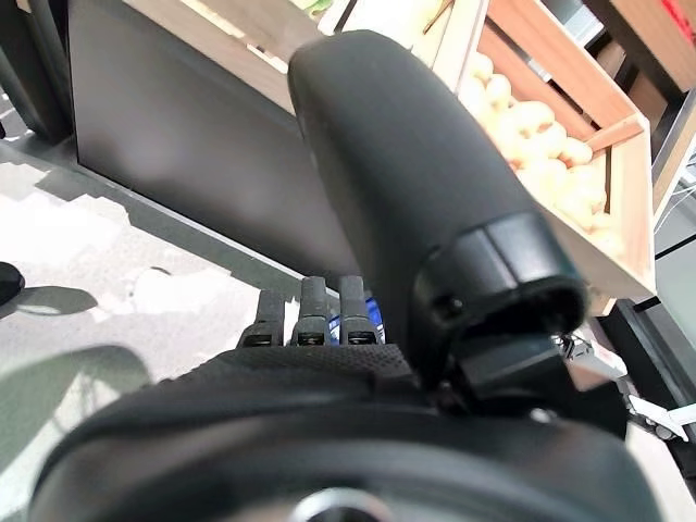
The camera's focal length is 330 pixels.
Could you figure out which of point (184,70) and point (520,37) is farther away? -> point (520,37)
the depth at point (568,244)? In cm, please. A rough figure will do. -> 47
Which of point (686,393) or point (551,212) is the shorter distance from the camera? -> point (551,212)
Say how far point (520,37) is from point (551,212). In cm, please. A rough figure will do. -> 34
